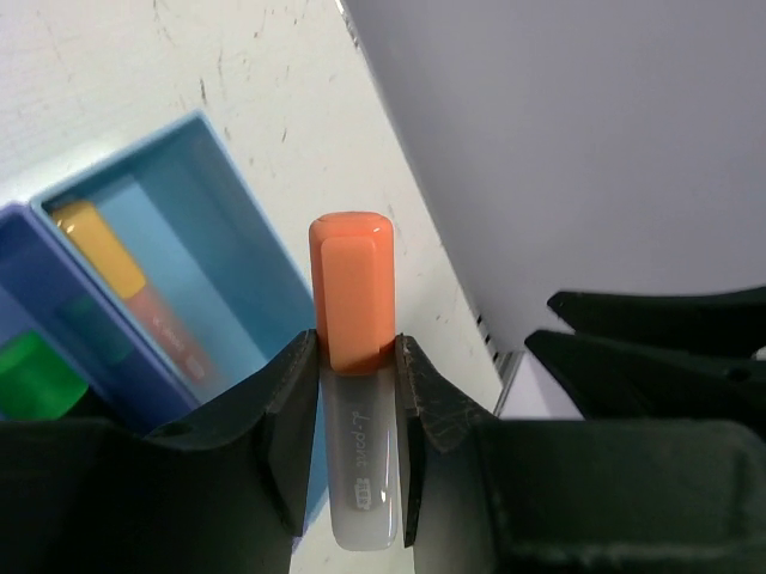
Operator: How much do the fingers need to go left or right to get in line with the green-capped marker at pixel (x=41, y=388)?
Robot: It comes to 12.2 cm to the left.
